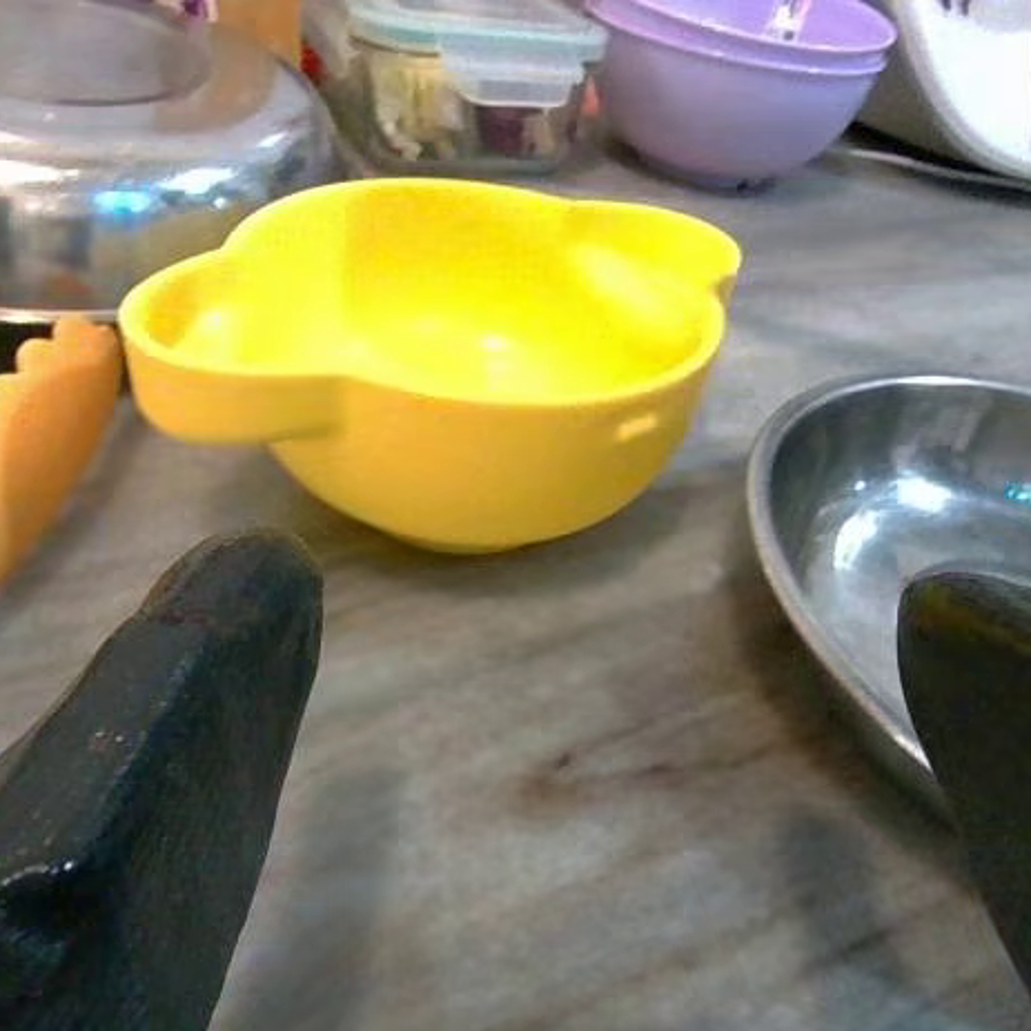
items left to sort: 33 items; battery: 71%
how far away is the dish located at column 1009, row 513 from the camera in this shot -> 22.2 cm
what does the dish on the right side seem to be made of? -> shiny metal, probably stainless steel
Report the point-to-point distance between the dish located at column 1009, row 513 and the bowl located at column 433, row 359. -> 15.0 cm
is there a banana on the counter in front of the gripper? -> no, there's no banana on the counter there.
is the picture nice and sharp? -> not really, it looks a bit soft and grainy, with some smeared detail.
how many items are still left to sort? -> 33 items
